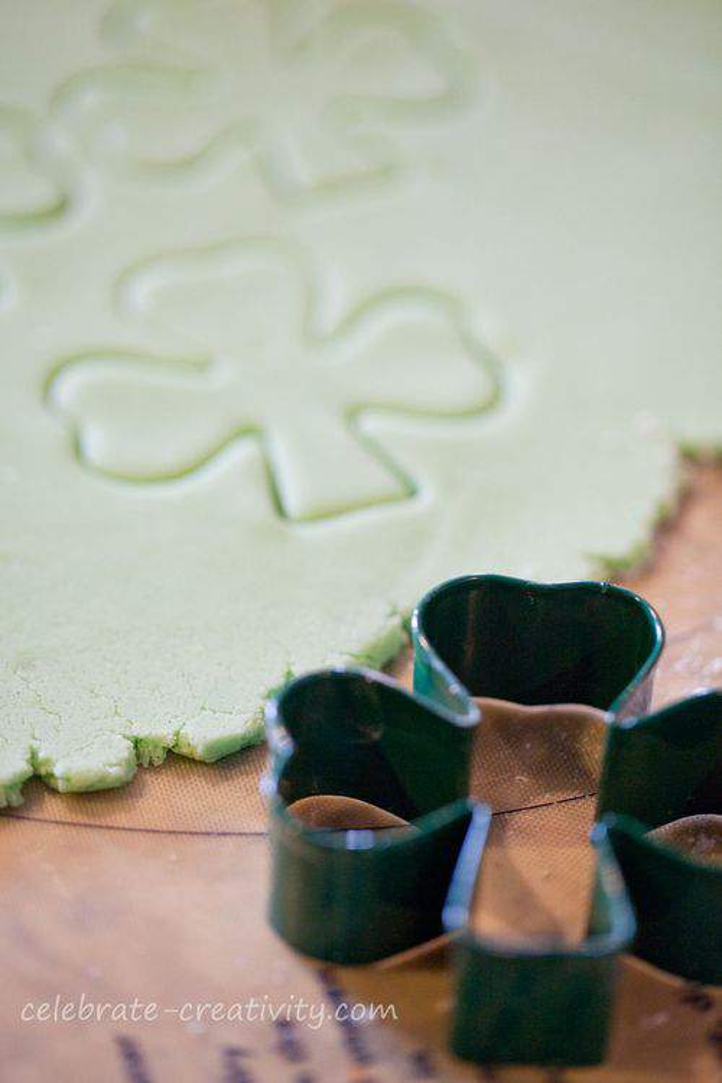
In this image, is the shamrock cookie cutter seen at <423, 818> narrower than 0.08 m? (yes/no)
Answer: Yes
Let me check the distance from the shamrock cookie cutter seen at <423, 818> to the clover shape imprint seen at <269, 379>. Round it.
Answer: approx 0.10 m
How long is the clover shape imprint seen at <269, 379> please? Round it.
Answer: Estimated 0.08 m.
